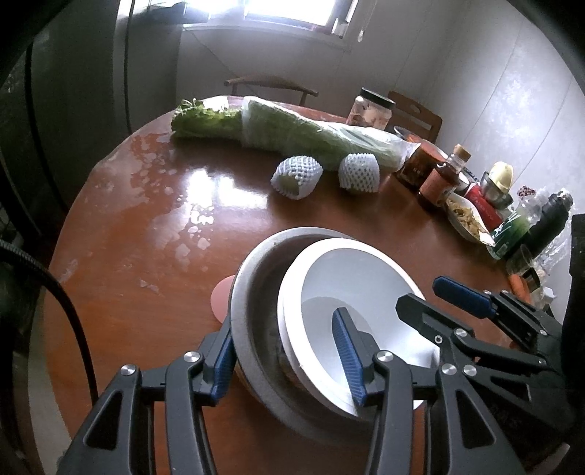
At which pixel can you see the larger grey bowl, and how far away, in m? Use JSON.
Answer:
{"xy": [256, 292], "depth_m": 0.115}

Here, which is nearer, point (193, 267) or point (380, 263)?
point (380, 263)

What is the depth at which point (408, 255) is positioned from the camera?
29.0cm

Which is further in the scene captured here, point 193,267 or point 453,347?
point 193,267

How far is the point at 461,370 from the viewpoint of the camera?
0.213 ft

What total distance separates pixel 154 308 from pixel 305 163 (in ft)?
0.765

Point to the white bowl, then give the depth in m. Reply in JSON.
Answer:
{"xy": [351, 292], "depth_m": 0.153}

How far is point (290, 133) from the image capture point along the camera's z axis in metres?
0.298

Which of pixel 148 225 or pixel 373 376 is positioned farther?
pixel 148 225

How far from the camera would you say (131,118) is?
0.543m

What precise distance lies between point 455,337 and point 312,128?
1.012ft

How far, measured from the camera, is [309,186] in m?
0.272

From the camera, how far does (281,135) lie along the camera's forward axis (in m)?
0.301

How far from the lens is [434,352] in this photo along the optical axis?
0.352 ft

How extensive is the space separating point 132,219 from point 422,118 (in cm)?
144.9

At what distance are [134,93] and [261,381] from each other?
3.043ft

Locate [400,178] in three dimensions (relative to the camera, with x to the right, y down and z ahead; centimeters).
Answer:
(23.5, -16.5, 41.9)

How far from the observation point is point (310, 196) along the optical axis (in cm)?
30.6

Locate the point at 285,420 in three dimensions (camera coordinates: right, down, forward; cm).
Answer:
(-0.2, 8.1, 8.8)
